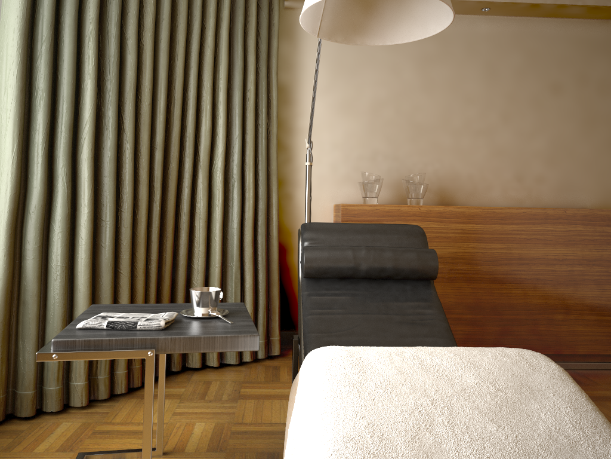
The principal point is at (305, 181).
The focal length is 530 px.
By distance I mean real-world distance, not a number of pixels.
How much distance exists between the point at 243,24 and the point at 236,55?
187 millimetres

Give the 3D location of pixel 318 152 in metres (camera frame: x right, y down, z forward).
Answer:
(0.09, -0.19, 3.38)

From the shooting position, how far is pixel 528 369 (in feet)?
3.92

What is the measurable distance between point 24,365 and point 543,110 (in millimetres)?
3241

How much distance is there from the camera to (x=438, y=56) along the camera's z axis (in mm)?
3456

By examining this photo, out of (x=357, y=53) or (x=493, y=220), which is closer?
(x=493, y=220)

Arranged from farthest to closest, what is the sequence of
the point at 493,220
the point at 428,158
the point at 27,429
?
the point at 428,158 > the point at 493,220 > the point at 27,429

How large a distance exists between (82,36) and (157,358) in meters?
1.56

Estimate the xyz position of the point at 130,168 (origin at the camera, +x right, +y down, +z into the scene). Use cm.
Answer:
(-81, -6, 243)

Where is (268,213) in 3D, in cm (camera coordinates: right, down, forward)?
(-22, 19, 311)

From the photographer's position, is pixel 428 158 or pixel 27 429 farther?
pixel 428 158

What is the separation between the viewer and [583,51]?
3.50 m

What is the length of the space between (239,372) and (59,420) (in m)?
0.92

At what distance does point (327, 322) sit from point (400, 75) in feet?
6.46

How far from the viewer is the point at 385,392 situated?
1.10 metres

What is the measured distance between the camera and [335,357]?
1228 millimetres

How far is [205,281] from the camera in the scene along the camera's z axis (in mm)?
2867

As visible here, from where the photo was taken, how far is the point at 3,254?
2048 millimetres

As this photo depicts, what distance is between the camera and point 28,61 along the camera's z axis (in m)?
2.19

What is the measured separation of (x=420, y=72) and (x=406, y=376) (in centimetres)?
261

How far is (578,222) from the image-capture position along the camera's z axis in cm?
298

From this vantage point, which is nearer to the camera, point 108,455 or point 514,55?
point 108,455

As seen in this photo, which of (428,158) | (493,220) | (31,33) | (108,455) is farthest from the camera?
(428,158)
